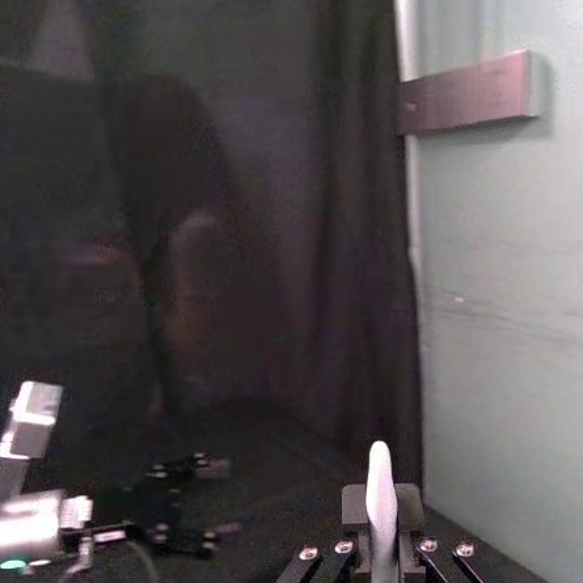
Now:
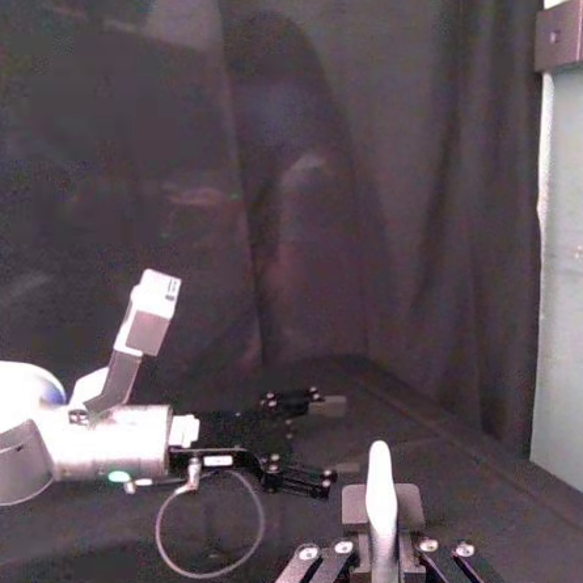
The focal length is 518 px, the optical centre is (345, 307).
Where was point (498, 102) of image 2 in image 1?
[370, 162]
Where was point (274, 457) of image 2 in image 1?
[160, 527]
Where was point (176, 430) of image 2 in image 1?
[68, 513]
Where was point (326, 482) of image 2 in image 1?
[210, 544]
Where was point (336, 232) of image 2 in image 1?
[229, 285]
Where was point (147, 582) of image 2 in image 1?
out of view
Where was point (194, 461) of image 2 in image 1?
[86, 540]
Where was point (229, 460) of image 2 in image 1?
[120, 534]
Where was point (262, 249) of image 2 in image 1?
[158, 306]
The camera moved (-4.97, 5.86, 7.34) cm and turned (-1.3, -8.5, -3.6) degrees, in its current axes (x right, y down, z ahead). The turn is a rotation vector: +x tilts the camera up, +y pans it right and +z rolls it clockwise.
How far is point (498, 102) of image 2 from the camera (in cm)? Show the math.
Same point in image 1: (370, 162)
Lens distortion: small
Without the rotation = (370, 162) rotated by (1.3, 8.5, 3.6) degrees = (458, 151)
Shift in y = 151 - 102 = 49 px
Pixels from centre = 151 - 307 = -156 px
Depth = (focal length · move down - pixels from centre · move ahead) / shift = (518 · 5.86 - (-156) · 7.34) / 49 = (3035.48 - (-1145.04)) / 49 = 4180.52 / 49 = 85.3 cm
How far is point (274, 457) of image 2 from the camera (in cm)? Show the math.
Same point in image 1: (160, 527)
Lens distortion: small
Without the rotation = (160, 527) rotated by (1.3, 8.5, 3.6) degrees = (232, 495)
Shift in x = 232 - 274 = -42 px
Pixels from centre = 232 - 345 = -113 px
Depth = (focal length · move right - pixels from centre · move ahead) / shift = (518 · (-4.97) - (-113) · 7.34) / (-42) = (-2574.46 - (-829.42)) / (-42) = -1745.04 / (-42) = 41.5 cm
